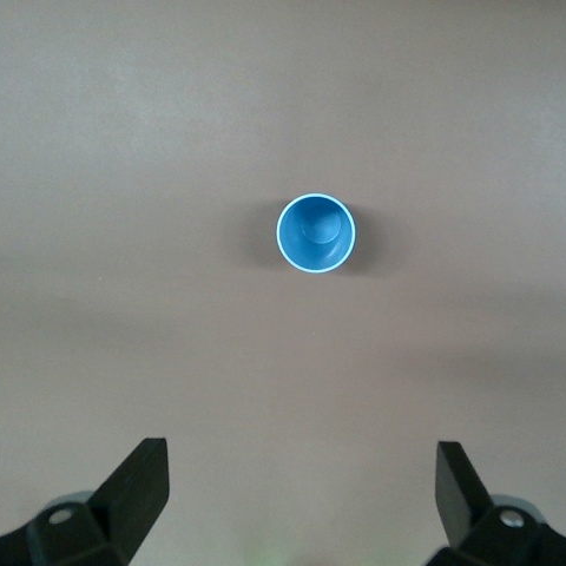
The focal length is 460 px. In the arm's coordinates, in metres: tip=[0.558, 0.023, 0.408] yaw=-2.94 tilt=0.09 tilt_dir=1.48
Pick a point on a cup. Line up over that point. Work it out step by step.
Cup: at (316, 234)
Where the gripper would land: (332, 266)
Error right in the picture ≈ -0.019 m
Error up in the picture ≈ 0.041 m
Picture right, in the arm's axes = (cos(yaw), sin(yaw)) = (cos(-2.94), sin(-2.94)) = (-0.980, -0.200)
Picture up, in the arm's axes = (-sin(yaw), cos(yaw)) = (0.200, -0.980)
Move = error right * picture right + error up * picture up = -0.019 * (-0.980, -0.200) + 0.041 * (0.200, -0.980) = (0.027, -0.036) m
New position = tip + move = (0.558, 0.023) + (0.027, -0.036) = (0.585, -0.013) m
Distance to move = sqrt(0.027^2 + (-0.036)^2) = 0.045 m
Lined up already (within 0.02 m)? 0.045 >= 0.02, so no
